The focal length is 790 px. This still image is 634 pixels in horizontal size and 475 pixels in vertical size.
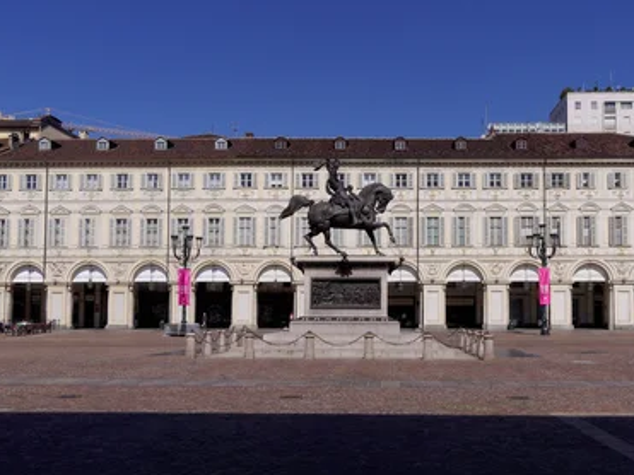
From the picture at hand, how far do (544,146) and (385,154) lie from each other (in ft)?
43.3

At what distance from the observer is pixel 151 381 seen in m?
17.6

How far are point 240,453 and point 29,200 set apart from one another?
58339 mm

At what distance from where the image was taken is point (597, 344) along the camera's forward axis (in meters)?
36.4

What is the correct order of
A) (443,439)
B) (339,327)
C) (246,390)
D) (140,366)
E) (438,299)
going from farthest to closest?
(438,299), (339,327), (140,366), (246,390), (443,439)

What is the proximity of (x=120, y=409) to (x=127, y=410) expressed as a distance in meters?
0.29

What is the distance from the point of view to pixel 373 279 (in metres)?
28.6

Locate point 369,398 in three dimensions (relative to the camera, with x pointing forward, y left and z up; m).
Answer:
(13.94, -0.95, -2.90)

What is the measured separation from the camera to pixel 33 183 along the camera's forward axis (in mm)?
62759

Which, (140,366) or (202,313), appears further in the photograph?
(202,313)

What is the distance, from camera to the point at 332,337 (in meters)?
27.4

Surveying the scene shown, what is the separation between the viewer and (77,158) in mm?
62781

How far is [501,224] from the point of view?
60413 millimetres

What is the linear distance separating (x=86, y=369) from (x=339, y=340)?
8939mm

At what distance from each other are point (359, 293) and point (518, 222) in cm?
3468

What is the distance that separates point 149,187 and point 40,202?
8471mm

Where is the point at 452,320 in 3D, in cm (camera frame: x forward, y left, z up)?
(6520, -1135, -696)

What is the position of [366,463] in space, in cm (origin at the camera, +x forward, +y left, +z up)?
(792, -51, -231)

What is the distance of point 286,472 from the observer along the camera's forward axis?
7.53 metres

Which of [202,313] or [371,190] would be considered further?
[202,313]

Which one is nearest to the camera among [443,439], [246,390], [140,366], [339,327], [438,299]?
[443,439]

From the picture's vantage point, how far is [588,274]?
59.5 metres
